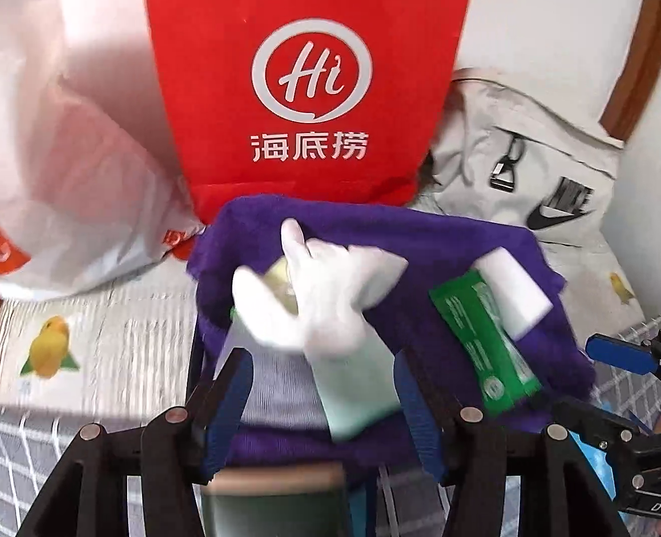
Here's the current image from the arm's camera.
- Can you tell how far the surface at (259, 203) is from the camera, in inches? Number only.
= 10.6
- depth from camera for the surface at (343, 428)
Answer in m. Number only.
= 0.183
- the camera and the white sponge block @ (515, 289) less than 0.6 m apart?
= yes
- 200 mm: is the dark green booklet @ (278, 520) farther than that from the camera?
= no
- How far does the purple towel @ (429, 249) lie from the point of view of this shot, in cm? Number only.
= 29.6
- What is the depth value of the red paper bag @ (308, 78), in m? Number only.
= 0.190
